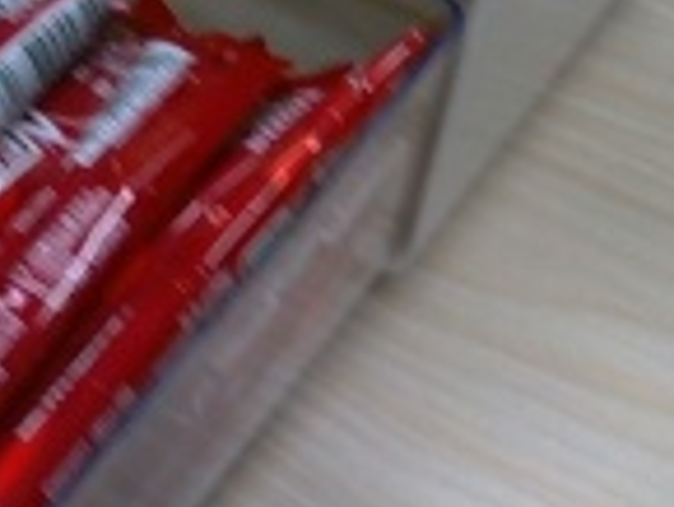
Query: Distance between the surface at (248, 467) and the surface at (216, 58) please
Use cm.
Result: Roughly 8.3 cm
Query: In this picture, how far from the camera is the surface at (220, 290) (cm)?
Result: Roughly 15.0 cm
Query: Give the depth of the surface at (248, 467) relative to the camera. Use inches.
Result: Roughly 8.3 in
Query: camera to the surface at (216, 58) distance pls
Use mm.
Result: Roughly 185 mm
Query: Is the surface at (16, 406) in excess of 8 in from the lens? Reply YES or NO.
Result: NO
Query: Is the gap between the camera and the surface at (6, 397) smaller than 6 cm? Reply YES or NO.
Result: NO
